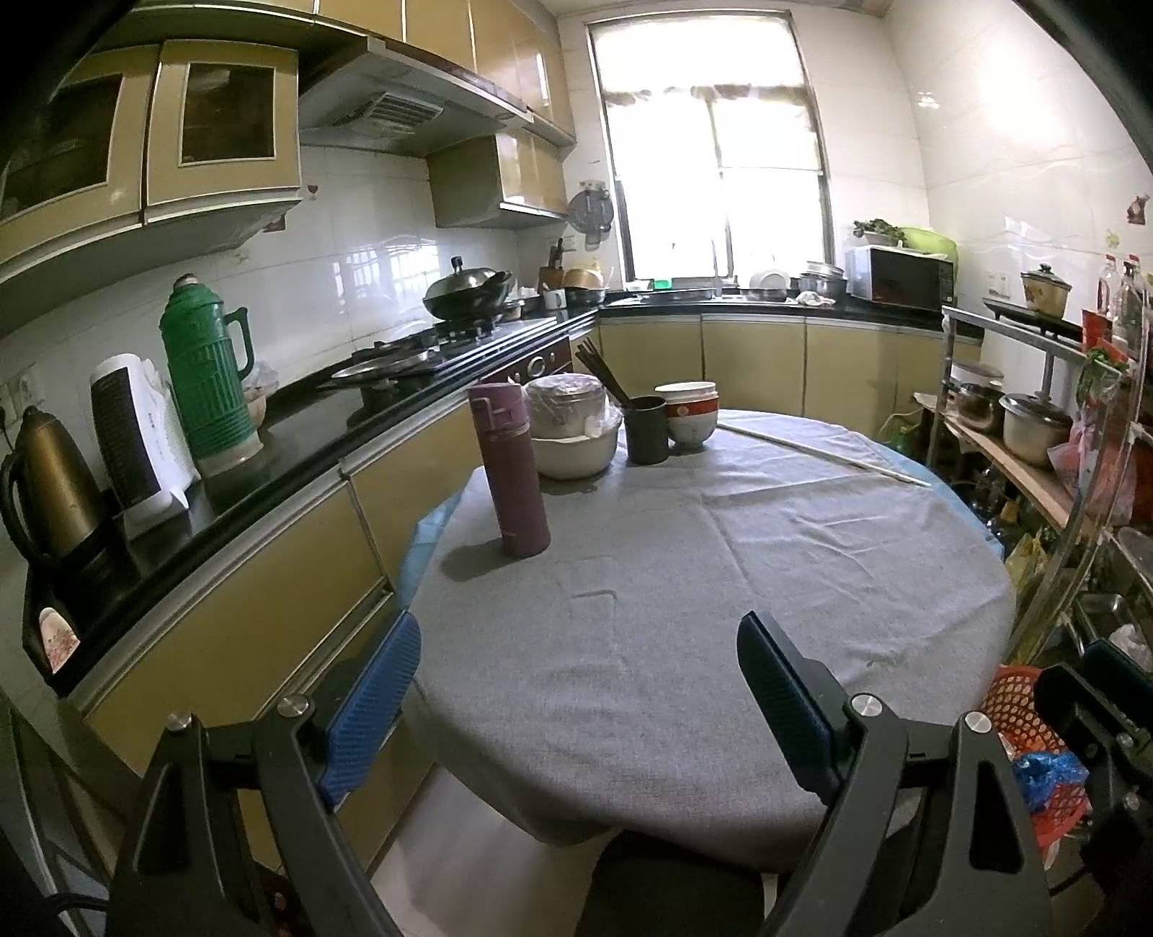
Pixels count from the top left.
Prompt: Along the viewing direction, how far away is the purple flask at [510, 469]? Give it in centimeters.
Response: It's roughly 51.3 centimeters from the lens.

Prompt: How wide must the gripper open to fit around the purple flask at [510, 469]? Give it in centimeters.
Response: About 5.9 centimeters, judging by the image.

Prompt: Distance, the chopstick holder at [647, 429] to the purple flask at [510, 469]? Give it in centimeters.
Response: Roughly 31.0 centimeters in a straight line.

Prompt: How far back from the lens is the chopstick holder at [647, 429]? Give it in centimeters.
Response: That's 73.9 centimeters.

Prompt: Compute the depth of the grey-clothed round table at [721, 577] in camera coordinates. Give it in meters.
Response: Looks like 0.479 meters.

